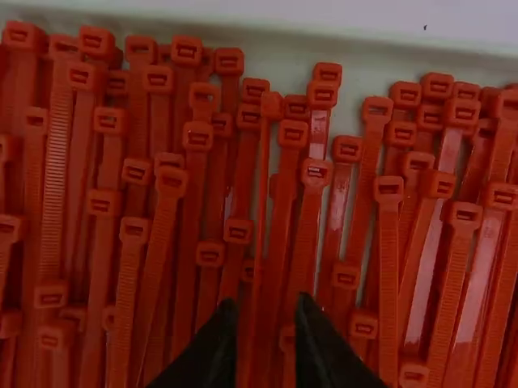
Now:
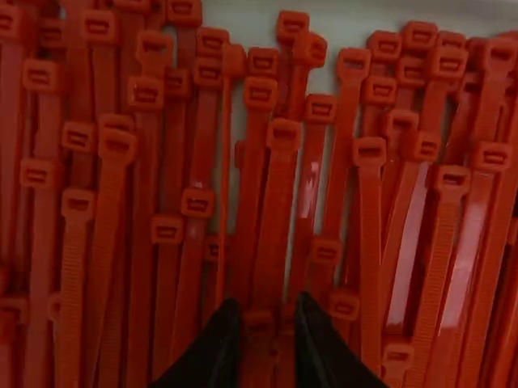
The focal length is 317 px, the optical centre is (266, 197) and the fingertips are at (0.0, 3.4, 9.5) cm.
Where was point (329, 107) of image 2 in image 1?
[355, 148]
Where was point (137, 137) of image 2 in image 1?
[188, 174]
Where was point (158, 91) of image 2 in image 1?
[209, 136]
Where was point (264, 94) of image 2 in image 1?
[296, 134]
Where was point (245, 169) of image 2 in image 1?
[277, 200]
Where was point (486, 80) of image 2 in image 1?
[499, 127]
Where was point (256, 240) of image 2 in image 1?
[288, 266]
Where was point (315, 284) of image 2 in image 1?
[335, 305]
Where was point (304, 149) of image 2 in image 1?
[332, 185]
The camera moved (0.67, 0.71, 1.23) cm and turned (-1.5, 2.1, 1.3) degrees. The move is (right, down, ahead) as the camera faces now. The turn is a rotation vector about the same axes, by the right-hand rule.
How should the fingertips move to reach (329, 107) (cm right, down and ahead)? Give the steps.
Match in image 1: (355, 148)
Lens distortion: small
Without the rotation = (355, 148) rotated by (1.5, -2.1, -1.3) degrees = (342, 138)
Parallax in y = 138 - 107 = 31 px
Pixels from centre = 138 - 197 = -59 px
Depth = (focal length · move down - pixels from centre · move ahead) / parallax = (317 · 0.71 - (-59) · 1.23) / 31 = (225.07 - (-72.57)) / 31 = 297.64 / 31 = 9.6 cm
Right of the camera = (x - centre x) · depth / focal length = (329 - 266) · 9.6 / 317 = 1.9 cm
Down from the camera = (y - centre y) · depth / focal length = (107 - 197) · 9.6 / 317 = -2.7 cm
Offset = (right, down, depth) - fingertips = (1.9, -2.7, 9.6) - (0.0, 3.4, 9.5) = (1.9, -6.1, 0.1) cm
Between the fingers? no
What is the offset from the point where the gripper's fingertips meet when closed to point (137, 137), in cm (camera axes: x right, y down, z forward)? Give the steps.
Match in image 1: (188, 174)
Lens distortion: small
Without the rotation = (188, 174) rotated by (1.5, -2.1, -1.3) degrees = (175, 167)
Parallax in x = 175 - 137 = 38 px
Pixels from centre = 175 - 266 = -91 px
Depth = (focal length · move right - pixels from centre · move ahead) / parallax = (317 · 0.67 - (-91) · 1.23) / 38 = (212.39 - (-111.93)) / 38 = 324.32 / 38 = 8.5 cm
Right of the camera = (x - centre x) · depth / focal length = (137 - 266) · 8.5 / 317 = -3.5 cm
Down from the camera = (y - centre y) · depth / focal length = (137 - 197) · 8.5 / 317 = -1.6 cm
Offset = (right, down, depth) - fingertips = (-3.5, -1.6, 8.5) - (0.0, 3.4, 9.5) = (-3.5, -5.0, -1.0) cm
Between the fingers? no
